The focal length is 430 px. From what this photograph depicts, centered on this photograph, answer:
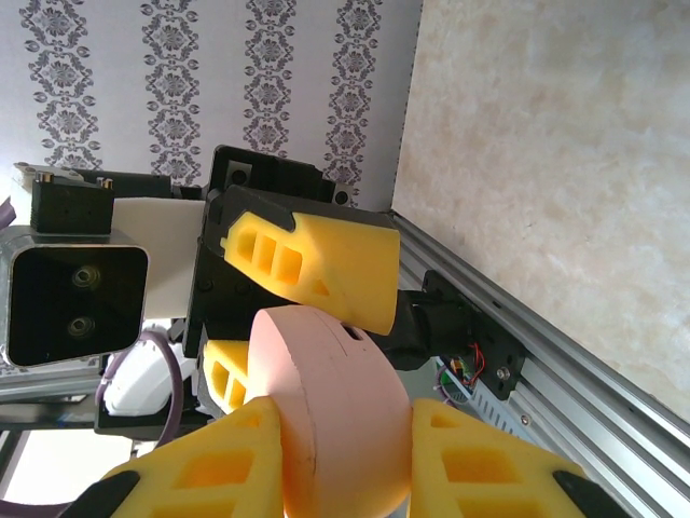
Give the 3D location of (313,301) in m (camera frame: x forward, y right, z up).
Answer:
(0.112, -0.008, -0.010)

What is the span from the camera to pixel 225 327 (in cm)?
17.1

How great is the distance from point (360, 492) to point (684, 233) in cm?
31.5

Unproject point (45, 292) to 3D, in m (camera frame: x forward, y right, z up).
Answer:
(0.130, -0.093, -0.009)

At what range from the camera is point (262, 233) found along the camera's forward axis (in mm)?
130

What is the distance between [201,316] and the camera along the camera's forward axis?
0.171 meters

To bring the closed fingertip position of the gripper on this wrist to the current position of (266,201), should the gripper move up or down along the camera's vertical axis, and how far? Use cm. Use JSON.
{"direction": "up", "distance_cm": 5.4}

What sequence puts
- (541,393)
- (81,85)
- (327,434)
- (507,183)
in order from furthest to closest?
(81,85) → (507,183) → (541,393) → (327,434)

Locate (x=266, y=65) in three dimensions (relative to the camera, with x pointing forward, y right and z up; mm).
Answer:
(627, -117, 295)

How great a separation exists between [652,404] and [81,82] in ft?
2.375

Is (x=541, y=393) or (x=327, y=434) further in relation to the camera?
(x=541, y=393)

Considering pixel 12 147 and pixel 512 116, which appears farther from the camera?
pixel 12 147

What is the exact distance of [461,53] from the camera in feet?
1.691

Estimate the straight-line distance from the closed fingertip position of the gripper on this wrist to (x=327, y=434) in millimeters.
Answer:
16

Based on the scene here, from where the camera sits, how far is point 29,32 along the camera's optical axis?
1.726 ft

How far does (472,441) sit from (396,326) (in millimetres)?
390

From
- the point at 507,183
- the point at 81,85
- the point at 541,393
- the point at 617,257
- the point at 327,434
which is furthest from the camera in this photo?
the point at 81,85

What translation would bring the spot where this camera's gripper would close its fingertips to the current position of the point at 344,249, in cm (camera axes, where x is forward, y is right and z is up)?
(2.0, -0.1, 3.9)

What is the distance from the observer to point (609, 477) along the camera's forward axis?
0.347 meters

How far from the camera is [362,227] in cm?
11.9

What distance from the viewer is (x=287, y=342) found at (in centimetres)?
9.0

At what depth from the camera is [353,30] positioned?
0.646 meters

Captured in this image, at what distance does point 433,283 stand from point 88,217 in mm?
483

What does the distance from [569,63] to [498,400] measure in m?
0.346

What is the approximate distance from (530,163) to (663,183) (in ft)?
0.436

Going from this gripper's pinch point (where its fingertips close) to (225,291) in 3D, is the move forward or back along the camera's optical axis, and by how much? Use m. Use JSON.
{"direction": "forward", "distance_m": 0.078}

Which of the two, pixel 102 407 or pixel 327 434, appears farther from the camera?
pixel 102 407
